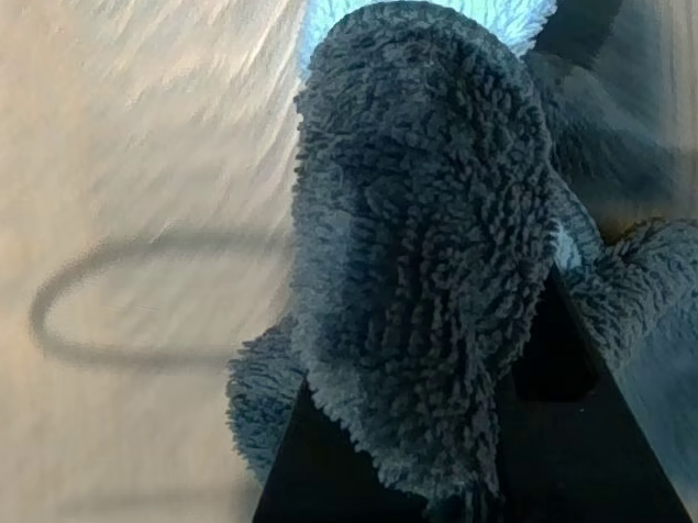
Query: Identify whichever of the point at 32,241 and the point at 215,70 lies farther from the camera. Tell me briefly.
Result: The point at 32,241 is further away.
Query: Along the viewing direction, how far away is the point at 156,164 (meters)? Tell me briefly.
Result: It's about 0.230 metres away.
Query: Is the point at 88,367 at less than 0.6 metres from the camera? True or false?
Result: true
